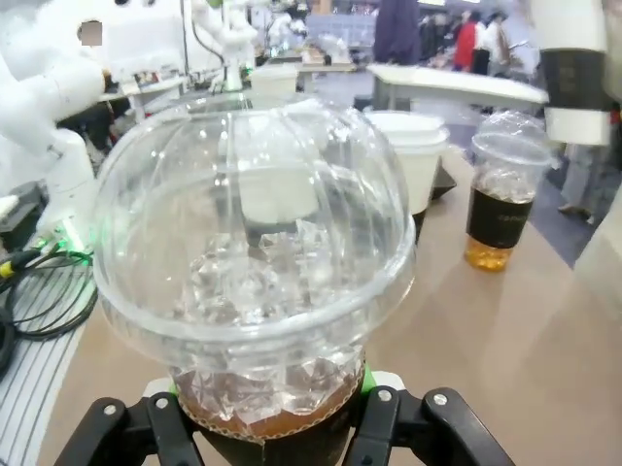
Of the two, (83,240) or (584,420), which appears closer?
(584,420)

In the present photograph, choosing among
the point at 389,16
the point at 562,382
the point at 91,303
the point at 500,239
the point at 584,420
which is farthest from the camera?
the point at 389,16

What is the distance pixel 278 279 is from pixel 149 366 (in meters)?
0.270

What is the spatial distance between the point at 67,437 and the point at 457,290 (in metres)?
0.408

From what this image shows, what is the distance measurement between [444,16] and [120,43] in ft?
18.437

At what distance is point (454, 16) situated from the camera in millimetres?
4924

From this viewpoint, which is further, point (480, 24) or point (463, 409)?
point (480, 24)

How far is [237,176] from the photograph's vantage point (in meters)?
0.079

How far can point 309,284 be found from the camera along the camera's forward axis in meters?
0.078

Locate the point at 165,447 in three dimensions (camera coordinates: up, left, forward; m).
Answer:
(-0.053, 0.038, 0.075)

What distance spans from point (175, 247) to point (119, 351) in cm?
28.8

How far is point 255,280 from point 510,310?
0.343 m

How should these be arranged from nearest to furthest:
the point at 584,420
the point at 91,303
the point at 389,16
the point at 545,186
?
the point at 584,420
the point at 91,303
the point at 389,16
the point at 545,186

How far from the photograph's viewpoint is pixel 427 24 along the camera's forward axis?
5386 mm

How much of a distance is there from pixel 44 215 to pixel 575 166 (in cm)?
297.0

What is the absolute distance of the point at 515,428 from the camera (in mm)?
221

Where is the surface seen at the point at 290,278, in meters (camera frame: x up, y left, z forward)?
(-0.008, 0.005, 0.078)

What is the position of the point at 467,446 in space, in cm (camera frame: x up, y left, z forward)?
(-5.2, -4.0, 7.3)

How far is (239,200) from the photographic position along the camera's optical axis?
0.257 ft

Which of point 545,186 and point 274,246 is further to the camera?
point 545,186

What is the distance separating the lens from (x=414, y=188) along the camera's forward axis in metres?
0.297

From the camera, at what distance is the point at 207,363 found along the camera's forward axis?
71 mm

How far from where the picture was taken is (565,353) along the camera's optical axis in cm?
27.3
